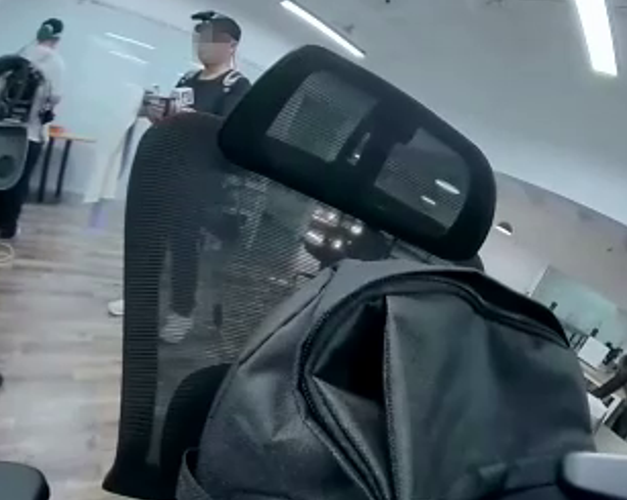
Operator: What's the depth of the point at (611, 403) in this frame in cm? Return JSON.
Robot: {"result_cm": 161.5}
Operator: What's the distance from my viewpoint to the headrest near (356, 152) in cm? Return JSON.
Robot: {"result_cm": 40.9}
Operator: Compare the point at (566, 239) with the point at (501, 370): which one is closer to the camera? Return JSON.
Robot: {"result": "point at (501, 370)"}
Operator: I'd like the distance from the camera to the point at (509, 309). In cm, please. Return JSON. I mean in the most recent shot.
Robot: {"result_cm": 13.6}
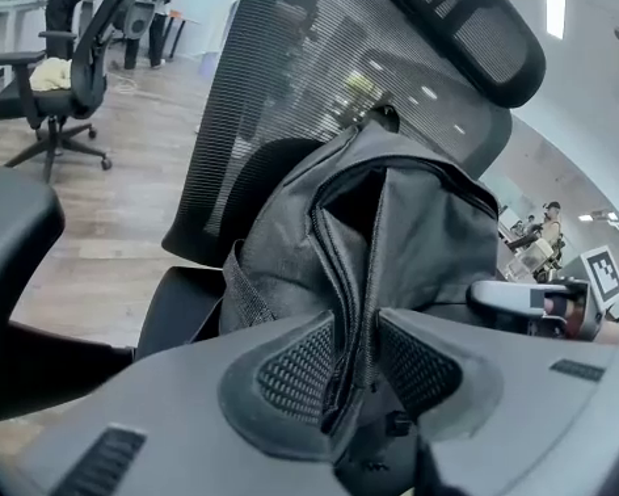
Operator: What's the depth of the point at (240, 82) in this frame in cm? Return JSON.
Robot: {"result_cm": 17.8}
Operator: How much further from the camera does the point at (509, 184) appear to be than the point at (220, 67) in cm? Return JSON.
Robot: {"result_cm": 241.4}
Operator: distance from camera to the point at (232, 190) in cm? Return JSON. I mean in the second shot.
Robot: {"result_cm": 26.1}
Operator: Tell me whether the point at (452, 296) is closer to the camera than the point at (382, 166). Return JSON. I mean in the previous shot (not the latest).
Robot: {"result": true}
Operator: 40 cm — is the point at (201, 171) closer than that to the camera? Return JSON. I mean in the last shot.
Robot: {"result": true}
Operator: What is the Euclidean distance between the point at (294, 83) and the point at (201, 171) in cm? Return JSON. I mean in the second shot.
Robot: {"result_cm": 15.4}
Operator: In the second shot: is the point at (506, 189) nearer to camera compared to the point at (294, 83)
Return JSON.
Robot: {"result": false}
